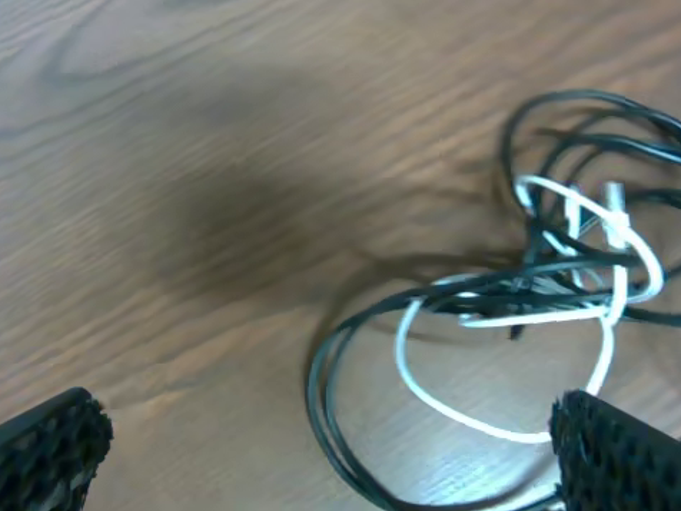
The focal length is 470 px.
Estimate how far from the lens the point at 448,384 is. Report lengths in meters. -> 0.258 m
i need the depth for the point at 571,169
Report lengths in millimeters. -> 284 mm
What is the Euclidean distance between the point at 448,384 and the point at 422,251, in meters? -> 0.077 m
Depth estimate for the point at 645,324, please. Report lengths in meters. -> 0.258 m
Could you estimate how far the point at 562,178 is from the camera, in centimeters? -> 28.3 cm
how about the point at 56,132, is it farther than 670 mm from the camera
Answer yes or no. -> no
